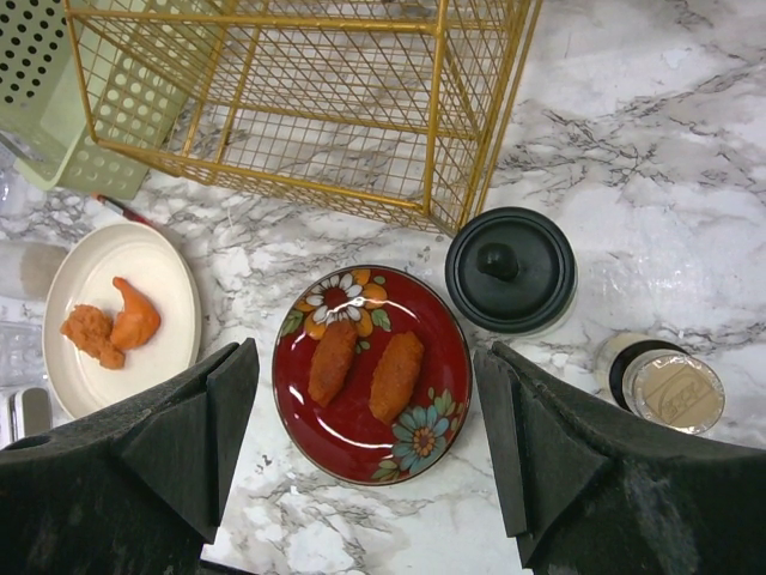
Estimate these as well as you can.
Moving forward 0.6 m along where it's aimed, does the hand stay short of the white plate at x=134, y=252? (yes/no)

no

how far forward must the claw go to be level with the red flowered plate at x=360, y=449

0.054 m

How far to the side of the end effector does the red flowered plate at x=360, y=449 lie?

left 0.013 m

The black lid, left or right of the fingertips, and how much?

right 0.058 m

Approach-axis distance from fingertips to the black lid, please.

0.052 m

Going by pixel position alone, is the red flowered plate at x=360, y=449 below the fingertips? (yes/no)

yes

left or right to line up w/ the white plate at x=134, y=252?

left

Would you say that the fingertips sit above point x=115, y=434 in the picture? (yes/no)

yes

